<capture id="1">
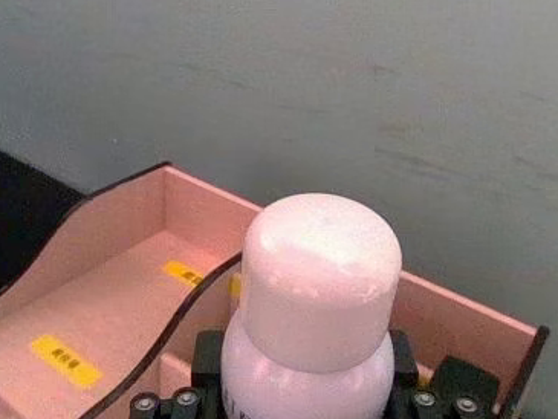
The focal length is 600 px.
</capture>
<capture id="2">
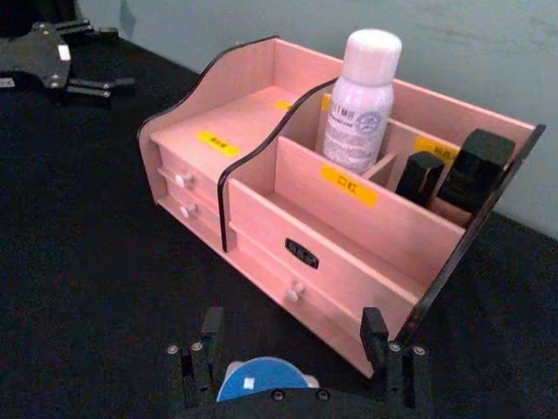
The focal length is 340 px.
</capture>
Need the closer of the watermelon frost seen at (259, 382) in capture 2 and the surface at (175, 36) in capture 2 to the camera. the watermelon frost seen at (259, 382) in capture 2
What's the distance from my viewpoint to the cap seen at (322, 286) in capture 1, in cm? 11.7 cm
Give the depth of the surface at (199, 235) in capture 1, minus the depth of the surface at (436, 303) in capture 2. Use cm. 15.0 cm
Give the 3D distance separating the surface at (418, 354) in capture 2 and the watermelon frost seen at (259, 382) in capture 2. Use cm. 9.6 cm
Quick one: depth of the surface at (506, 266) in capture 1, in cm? 42.1 cm
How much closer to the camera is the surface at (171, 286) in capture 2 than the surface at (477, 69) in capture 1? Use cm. 7.8 cm
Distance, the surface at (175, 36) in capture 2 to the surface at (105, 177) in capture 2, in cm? 38.1 cm
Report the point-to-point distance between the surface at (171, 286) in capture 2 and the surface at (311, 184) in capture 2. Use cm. 15.0 cm
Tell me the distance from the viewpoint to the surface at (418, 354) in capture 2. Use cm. 13.1 cm
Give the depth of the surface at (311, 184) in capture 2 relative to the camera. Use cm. 28.7 cm
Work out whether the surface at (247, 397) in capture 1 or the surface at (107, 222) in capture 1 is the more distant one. the surface at (107, 222) in capture 1
